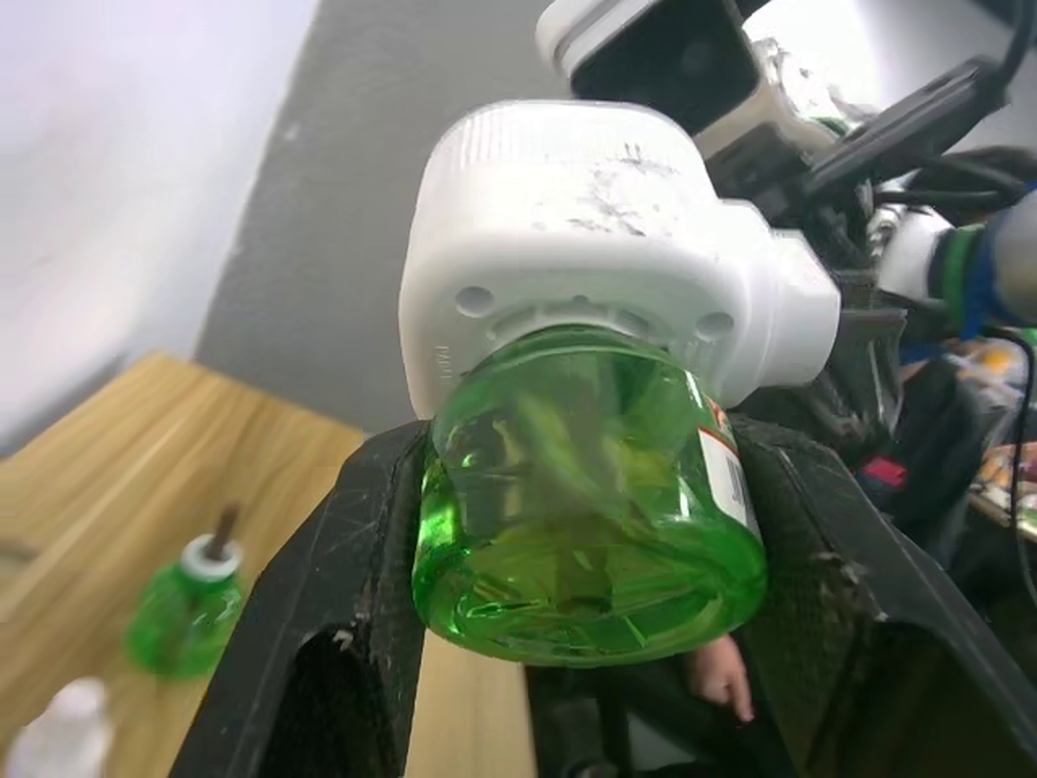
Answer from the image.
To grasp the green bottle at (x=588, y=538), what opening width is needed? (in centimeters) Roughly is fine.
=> About 4 cm.
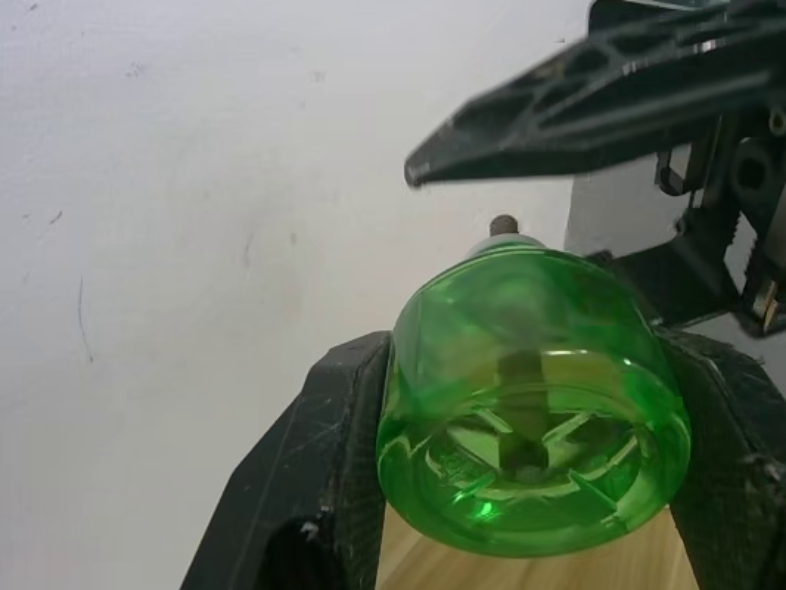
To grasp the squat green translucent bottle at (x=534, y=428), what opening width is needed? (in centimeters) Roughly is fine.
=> About 4 cm.
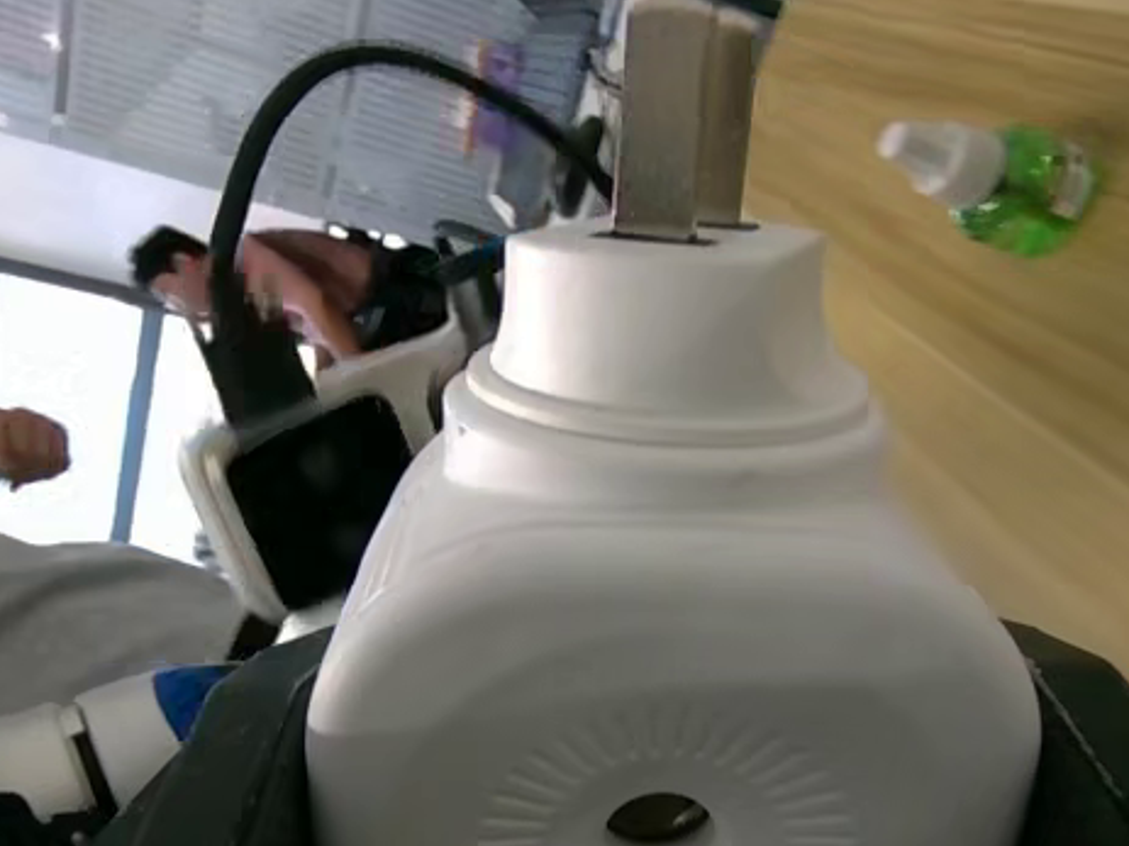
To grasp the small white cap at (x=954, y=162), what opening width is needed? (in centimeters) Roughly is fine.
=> About 4 cm.
